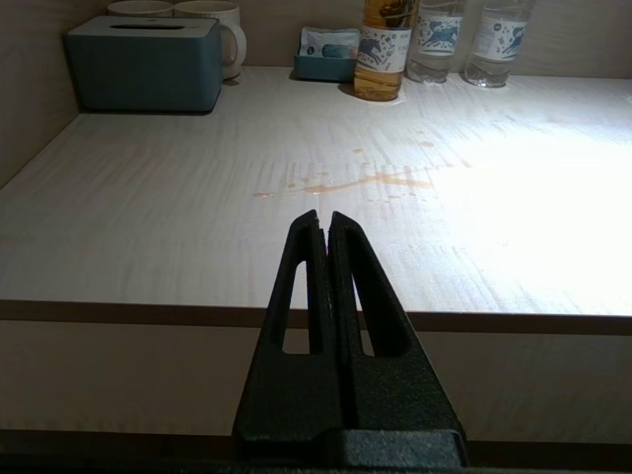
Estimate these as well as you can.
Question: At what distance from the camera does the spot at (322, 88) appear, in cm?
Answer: 56.8 cm

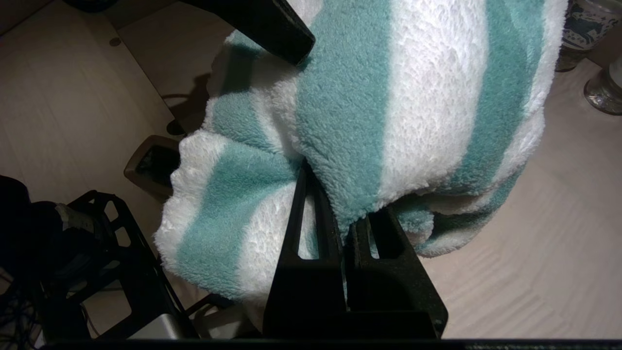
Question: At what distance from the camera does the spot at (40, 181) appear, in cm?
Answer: 131.7 cm

